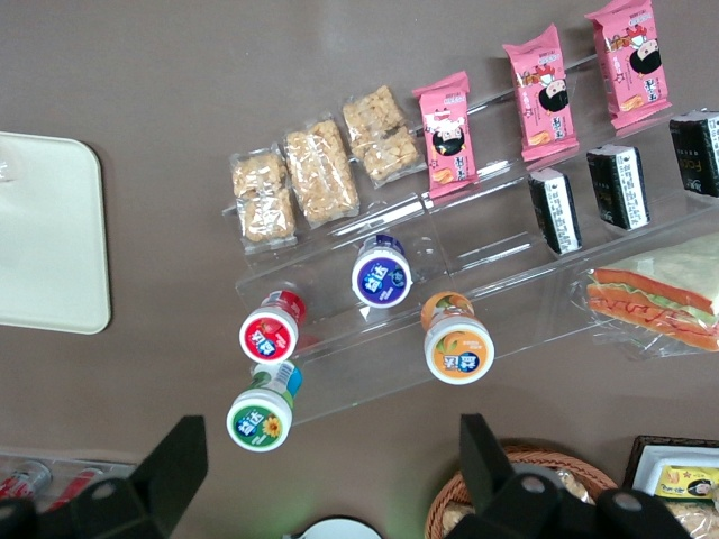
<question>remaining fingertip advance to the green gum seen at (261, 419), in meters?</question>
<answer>~0.209 meters</answer>
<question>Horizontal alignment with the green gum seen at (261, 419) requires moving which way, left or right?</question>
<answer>left</answer>
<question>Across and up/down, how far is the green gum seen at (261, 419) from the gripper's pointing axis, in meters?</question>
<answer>left: 0.081 meters, down: 0.104 meters</answer>
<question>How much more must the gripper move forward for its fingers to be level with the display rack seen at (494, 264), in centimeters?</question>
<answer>~41.0 centimeters</answer>
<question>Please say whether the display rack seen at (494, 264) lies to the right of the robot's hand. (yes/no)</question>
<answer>yes</answer>
